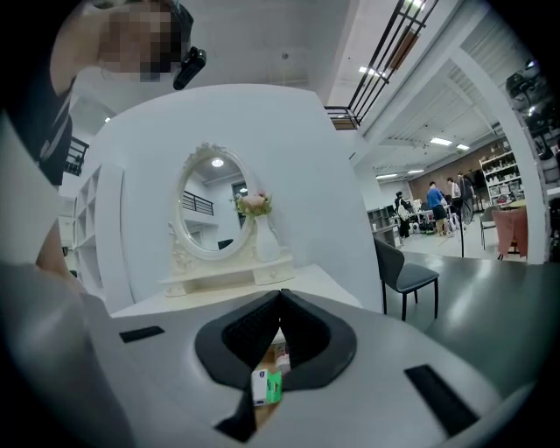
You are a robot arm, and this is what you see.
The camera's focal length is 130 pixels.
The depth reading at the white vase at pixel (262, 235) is 56.4cm.
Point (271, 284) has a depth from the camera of 51.1cm.
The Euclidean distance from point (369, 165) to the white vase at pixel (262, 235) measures 493.6cm.
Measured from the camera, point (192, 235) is 69.1cm away.
